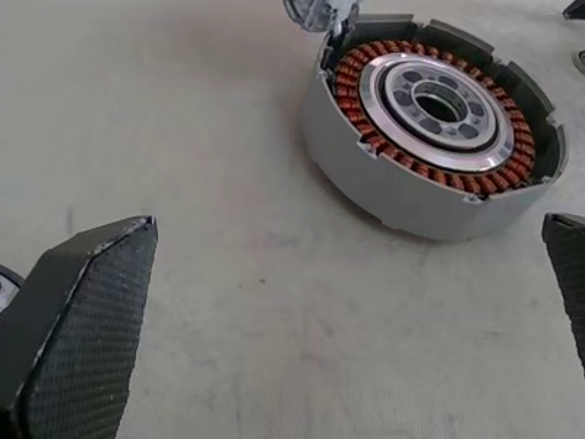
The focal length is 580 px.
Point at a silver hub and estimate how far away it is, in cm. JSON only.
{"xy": [427, 106], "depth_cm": 21.4}
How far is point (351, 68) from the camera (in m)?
0.214
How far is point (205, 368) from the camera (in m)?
0.153
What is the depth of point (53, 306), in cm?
6.5
